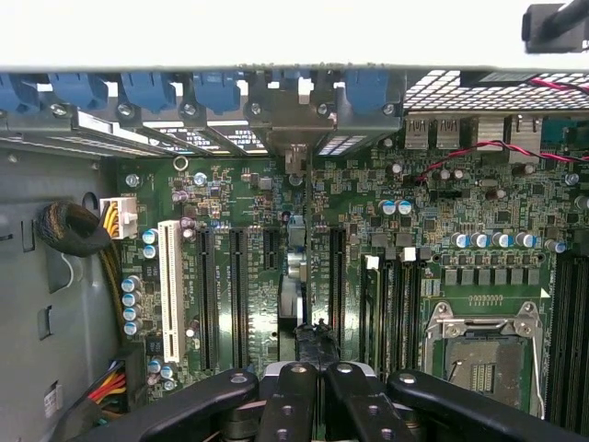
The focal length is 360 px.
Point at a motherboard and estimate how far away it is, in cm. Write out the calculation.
Pixel: (428, 275)
Opposite edges: (121, 253), (555, 270)
Span in the image = sqrt((555 - 121)**2 + (270 - 253)**2) = 434 px
Actual span ~ 27.3 cm
Depth = focal length * actual span / span in the image = 360 * 27.3 / 434 = 22.6 cm
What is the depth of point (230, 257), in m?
0.226
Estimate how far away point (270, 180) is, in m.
0.220
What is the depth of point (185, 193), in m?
0.221
